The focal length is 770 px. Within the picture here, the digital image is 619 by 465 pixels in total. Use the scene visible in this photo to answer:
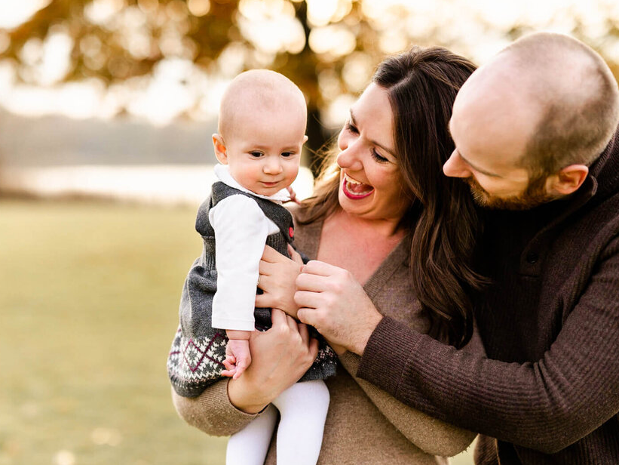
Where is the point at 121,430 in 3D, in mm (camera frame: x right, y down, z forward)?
(-1511, 1593, 6201)

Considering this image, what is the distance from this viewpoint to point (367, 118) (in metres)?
2.18

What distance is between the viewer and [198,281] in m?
2.12

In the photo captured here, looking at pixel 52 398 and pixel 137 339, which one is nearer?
pixel 52 398

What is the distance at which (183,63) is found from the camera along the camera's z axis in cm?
858

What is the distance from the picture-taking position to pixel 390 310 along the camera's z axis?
2188 mm

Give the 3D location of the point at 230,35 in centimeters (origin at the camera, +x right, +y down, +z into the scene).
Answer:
(-83, -206, 807)

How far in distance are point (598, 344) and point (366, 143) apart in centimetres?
83

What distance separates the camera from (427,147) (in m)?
2.13

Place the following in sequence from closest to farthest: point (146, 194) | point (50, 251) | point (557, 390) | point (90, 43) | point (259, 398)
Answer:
point (557, 390) → point (259, 398) → point (90, 43) → point (50, 251) → point (146, 194)

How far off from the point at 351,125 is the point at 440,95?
0.28 m

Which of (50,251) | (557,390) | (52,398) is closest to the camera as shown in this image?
(557,390)

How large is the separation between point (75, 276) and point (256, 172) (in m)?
10.8

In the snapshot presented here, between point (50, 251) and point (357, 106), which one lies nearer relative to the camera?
point (357, 106)

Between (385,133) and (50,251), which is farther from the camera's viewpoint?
(50,251)

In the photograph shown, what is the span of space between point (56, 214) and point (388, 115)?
72.2 ft

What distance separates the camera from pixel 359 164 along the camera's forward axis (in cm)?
217

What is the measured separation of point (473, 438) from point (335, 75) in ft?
20.4

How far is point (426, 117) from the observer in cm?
213

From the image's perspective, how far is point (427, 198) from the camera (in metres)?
2.17

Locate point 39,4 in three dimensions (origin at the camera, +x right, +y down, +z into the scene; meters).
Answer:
(-3.04, -2.56, 8.61)

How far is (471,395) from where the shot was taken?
184cm

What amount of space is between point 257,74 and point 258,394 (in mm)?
870
